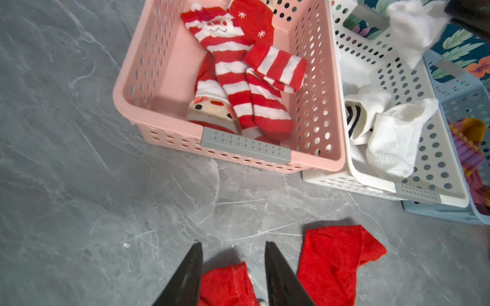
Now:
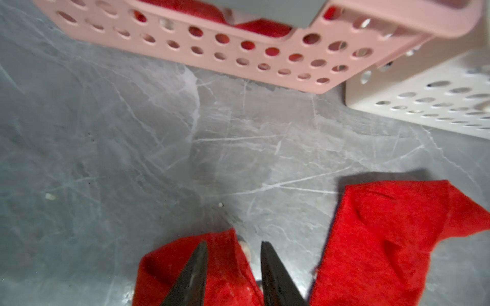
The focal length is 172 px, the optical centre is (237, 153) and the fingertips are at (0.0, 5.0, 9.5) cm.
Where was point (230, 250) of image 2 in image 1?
[243, 276]
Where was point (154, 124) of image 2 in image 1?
[193, 193]
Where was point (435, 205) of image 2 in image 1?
[355, 240]
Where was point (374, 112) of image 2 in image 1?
[318, 184]
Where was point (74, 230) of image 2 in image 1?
[141, 268]
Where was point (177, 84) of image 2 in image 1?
[206, 168]
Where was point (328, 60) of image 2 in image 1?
[291, 165]
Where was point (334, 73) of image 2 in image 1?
[295, 168]
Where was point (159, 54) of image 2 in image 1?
[198, 153]
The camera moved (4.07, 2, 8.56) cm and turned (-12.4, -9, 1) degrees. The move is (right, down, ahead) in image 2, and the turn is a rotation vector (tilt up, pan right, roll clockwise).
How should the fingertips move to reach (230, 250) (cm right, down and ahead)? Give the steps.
In image 1: (243, 276)
Lens distortion: small
With the camera's turn undone = (243, 276) rotated by (12.4, 9, -1) degrees = (270, 228)
Shift in x = 270 − 230 = 40 px
Pixels from centre = 270 − 237 = 33 px
Depth = (focal length × move right − pixels from centre × move ahead) / shift = (172 × 4.07 − 33 × 8.56) / 40 = (700.04 − 282.48) / 40 = 417.56 / 40 = 10.4 cm
Right of the camera ≈ -0.4 cm
Down from the camera ≈ 5.5 cm
From the fingertips = (right, down, depth) − fingertips = (-0.4, 5.5, 10.4) − (0.0, 5.0, 9.5) = (-0.4, 0.5, 0.9) cm
Between the fingers? maybe
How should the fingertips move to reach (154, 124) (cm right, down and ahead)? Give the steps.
In image 1: (193, 193)
Lens distortion: small
With the camera's turn undone = (193, 193) rotated by (12.4, 9, -1) degrees = (222, 155)
Shift in x = 222 − 154 = 68 px
Pixels from centre = 222 − 237 = -15 px
Depth = (focal length × move right − pixels from centre × move ahead) / shift = (172 × 4.07 − (-15) × 8.56) / 68 = (700.04 − (-128.4)) / 68 = 828.44 / 68 = 12.2 cm
Right of the camera = (x − centre x) × depth / focal length = (154 − 237) × 12.2 / 172 = -5.9 cm
Down from the camera = (y − centre y) × depth / focal length = (124 − 153) × 12.2 / 172 = -2.1 cm
From the fingertips = (right, down, depth) − fingertips = (-5.9, -2.1, 12.2) − (0.0, 5.0, 9.5) = (-5.9, -7.1, 2.7) cm
Between the fingers? no
